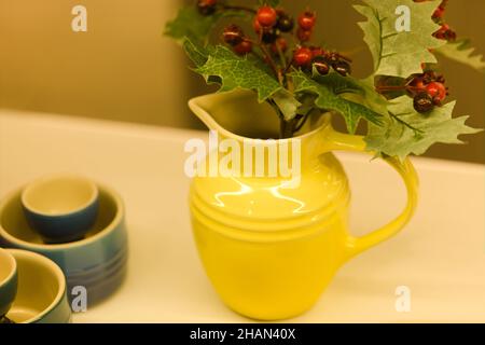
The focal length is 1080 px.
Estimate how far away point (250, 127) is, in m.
0.93
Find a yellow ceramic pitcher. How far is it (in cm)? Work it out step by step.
Position in the image: (278, 214)
Opposite edges: (267, 106), (287, 317)
Size in the image = √((287 - 267)² + (317 - 106)²) = 212 px
Actual size ≈ 17.2 cm
Distance from the camera = focal length · actual size / size in the image = 1080 · 17.2 / 212 = 87.6 cm
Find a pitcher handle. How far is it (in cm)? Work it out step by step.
Position in the image: (402, 170)
Opposite edges: (358, 136), (391, 236)
Size in the image = √((391 - 358)² + (236 - 136)²) = 105 px
Actual size ≈ 8.6 cm
Distance from the camera = focal length · actual size / size in the image = 1080 · 8.6 / 105 = 88.5 cm
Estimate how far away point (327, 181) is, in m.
0.88
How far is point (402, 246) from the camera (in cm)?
100.6
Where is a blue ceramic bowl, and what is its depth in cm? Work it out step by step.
Position in the image: (60, 207)
Opposite edges: (23, 206), (98, 207)
Size in the image = √((98 - 23)² + (207 - 206)²) = 75 px
Actual size ≈ 6.9 cm
Distance from the camera = focal length · actual size / size in the image = 1080 · 6.9 / 75 = 99.4 cm
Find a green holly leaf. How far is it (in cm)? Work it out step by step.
Position in the image: (415, 129)
Opposite edges: (365, 138), (480, 129)
Size in the image = √((480 - 365)² + (138 - 129)²) = 115 px
Actual size ≈ 8.9 cm
Distance from the camera = focal length · actual size / size in the image = 1080 · 8.9 / 115 = 83.6 cm
